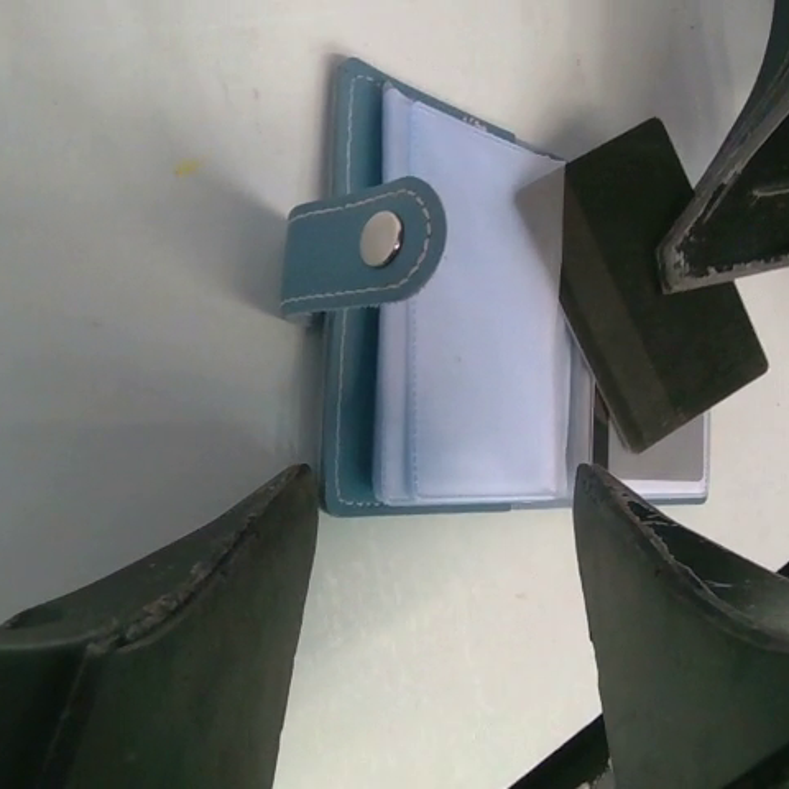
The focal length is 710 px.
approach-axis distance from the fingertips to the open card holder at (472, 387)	0.032 meters
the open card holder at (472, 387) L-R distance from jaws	right by 0.007 meters
